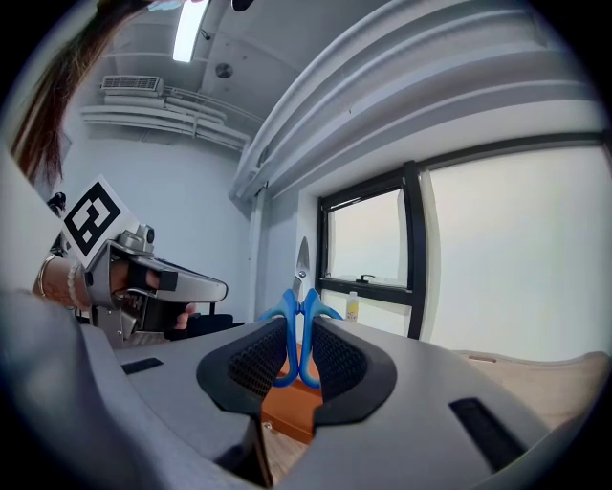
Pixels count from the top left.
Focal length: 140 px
Looking through the camera, the point at (248, 193) is about 69 inches away.
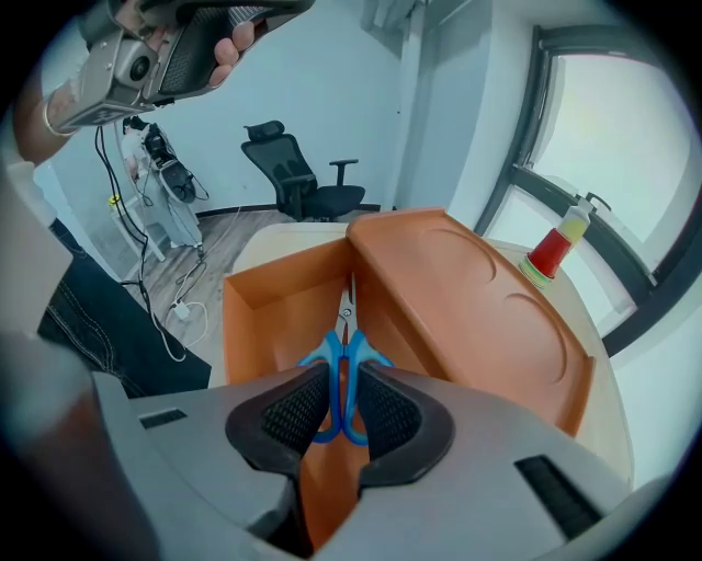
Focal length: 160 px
Looking through the camera, the raised lid at pixel (465, 301) is about 4 inches away.
